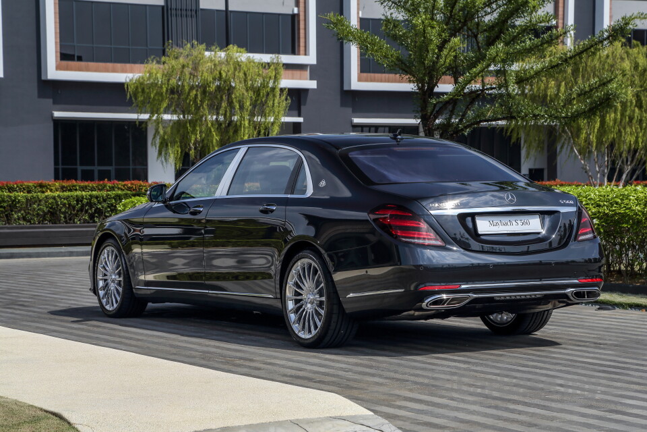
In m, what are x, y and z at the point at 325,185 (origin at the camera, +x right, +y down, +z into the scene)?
(0.02, -0.24, 8.13)

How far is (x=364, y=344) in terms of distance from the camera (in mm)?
8312

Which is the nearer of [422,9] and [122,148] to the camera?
[422,9]

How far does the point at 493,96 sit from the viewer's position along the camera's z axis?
1722cm

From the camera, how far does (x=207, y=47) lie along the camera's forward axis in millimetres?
42312

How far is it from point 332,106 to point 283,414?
39.8m

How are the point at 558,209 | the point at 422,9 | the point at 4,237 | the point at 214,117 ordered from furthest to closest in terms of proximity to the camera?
the point at 214,117
the point at 4,237
the point at 422,9
the point at 558,209

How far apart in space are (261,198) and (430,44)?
7834mm

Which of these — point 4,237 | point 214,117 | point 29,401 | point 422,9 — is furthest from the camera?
point 214,117

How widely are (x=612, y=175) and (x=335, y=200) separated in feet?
144

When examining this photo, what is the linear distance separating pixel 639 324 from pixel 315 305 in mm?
3504

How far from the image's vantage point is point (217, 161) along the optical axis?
9633 mm

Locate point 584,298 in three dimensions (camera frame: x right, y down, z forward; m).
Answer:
(2.02, 0.63, 7.82)

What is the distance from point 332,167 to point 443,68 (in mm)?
8481

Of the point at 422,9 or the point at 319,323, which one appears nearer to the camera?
the point at 319,323

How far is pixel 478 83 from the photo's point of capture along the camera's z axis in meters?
17.8

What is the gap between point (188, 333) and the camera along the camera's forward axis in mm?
9047

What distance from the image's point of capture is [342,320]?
786cm

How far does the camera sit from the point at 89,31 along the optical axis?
136 feet

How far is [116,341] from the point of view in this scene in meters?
8.57

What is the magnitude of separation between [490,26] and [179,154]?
1906 cm

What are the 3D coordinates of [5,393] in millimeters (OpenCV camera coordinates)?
(-1900, 1059, 6027)

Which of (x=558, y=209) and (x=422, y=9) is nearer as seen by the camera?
(x=558, y=209)
